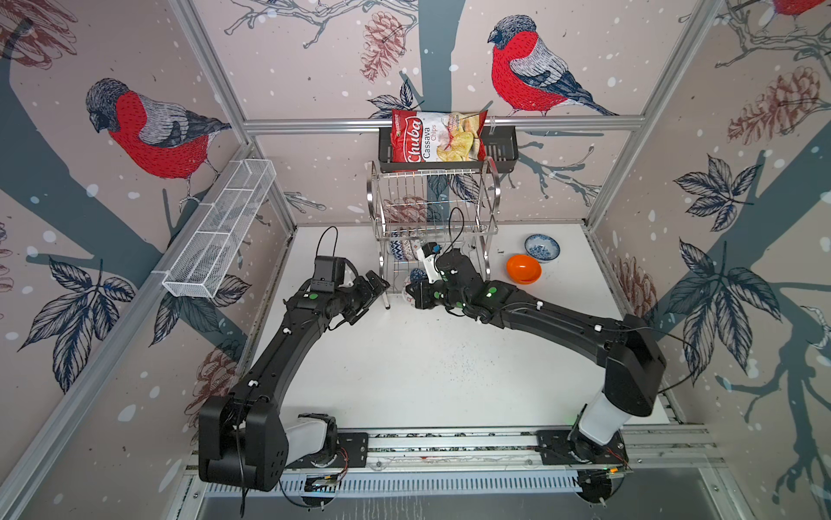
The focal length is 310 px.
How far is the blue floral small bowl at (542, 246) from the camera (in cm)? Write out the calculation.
Endpoints: (525, 237), (558, 256)
Real size ≈ 13.0 cm
Size in pixels = √((558 − 525)² + (256 − 237)²) = 38 px
Distance = focal length × real size / size in pixels = 310 × 13.0 / 38 = 106.1 cm
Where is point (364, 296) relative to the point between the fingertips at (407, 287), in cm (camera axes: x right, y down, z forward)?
-9.8, 1.4, -5.7
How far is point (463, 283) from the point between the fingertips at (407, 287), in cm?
22.1
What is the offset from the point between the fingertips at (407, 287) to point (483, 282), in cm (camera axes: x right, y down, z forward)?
16.5, -2.9, -15.4
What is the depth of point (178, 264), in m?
0.67
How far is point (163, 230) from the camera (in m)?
0.71
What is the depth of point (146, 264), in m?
0.65
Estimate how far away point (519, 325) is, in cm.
56.7
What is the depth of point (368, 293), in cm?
73.8
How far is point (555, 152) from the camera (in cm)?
106.7
